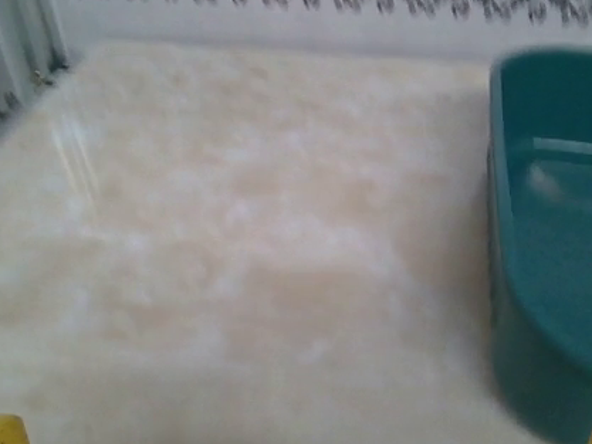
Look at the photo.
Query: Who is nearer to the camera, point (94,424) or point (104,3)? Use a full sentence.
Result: Comparing how far point (94,424) and point (104,3) are from the camera, the nearer is point (94,424).
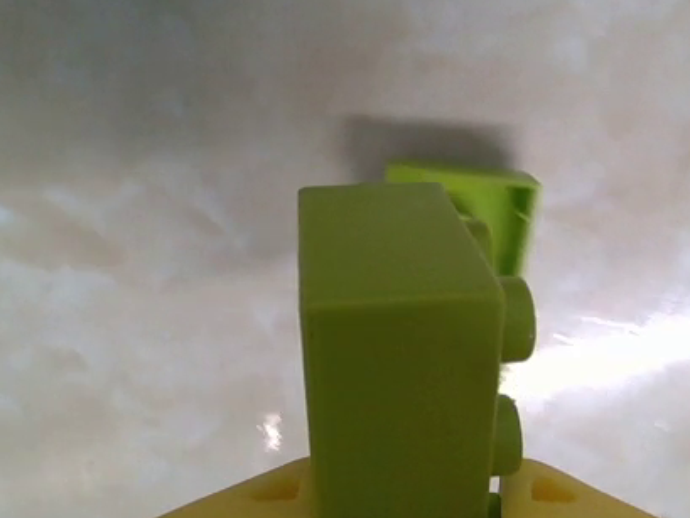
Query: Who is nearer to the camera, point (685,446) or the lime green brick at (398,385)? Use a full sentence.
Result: Comparing how far point (685,446) and the lime green brick at (398,385) are from the camera, the nearer is the lime green brick at (398,385).
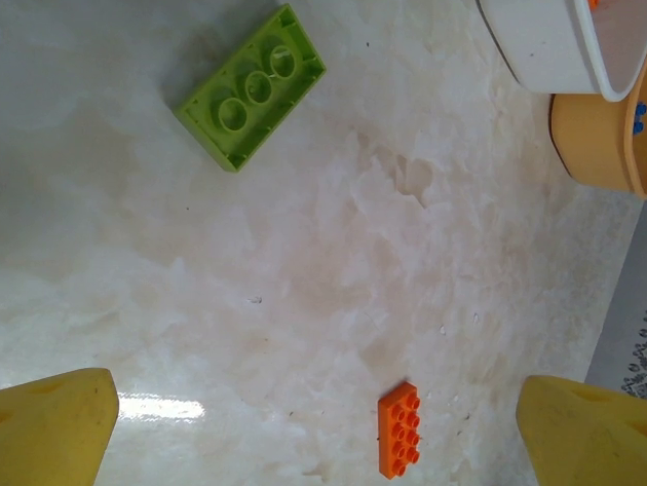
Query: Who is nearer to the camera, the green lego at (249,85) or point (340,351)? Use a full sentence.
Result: Comparing how far the green lego at (249,85) and point (340,351) are from the camera, the nearer is the green lego at (249,85).
